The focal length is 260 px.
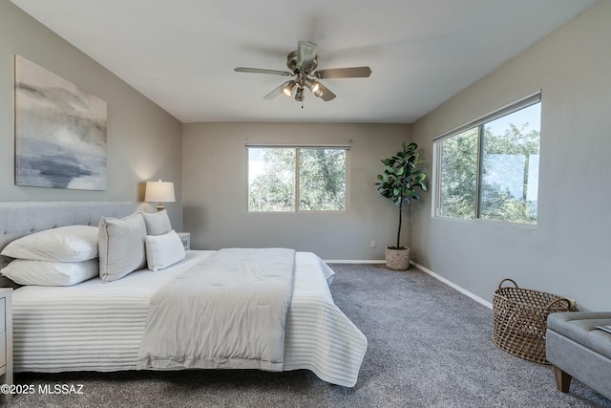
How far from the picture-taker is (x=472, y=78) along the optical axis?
2.83 m

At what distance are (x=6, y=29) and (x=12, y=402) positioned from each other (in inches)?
92.1

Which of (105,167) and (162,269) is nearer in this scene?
(162,269)

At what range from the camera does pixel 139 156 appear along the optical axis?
3.29 metres

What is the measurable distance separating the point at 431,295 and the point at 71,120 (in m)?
4.01

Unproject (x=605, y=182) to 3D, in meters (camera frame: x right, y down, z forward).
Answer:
(1.98, -0.14, 1.71)

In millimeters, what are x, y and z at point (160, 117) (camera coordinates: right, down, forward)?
(-2113, -1269, 3785)

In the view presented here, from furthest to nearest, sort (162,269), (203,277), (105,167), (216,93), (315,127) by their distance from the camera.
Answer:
(315,127) → (216,93) → (105,167) → (162,269) → (203,277)

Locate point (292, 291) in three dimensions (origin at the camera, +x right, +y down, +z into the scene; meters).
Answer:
(-0.08, 0.57, 1.68)

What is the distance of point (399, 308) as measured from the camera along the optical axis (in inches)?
106

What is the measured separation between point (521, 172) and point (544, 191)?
0.36 meters

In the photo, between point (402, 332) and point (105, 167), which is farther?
point (105, 167)

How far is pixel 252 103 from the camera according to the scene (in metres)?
3.59

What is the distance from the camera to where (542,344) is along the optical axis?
180 cm

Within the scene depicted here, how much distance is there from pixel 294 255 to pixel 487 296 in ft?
6.88

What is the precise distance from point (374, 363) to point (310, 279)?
2.32 ft

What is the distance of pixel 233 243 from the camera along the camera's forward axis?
14.9ft

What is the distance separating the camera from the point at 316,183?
15.2 ft

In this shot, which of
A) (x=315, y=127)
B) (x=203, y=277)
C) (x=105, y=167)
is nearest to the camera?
(x=203, y=277)

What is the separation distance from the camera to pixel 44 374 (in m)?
1.64

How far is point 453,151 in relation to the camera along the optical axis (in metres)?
3.53

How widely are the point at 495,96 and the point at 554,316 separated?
6.96 ft
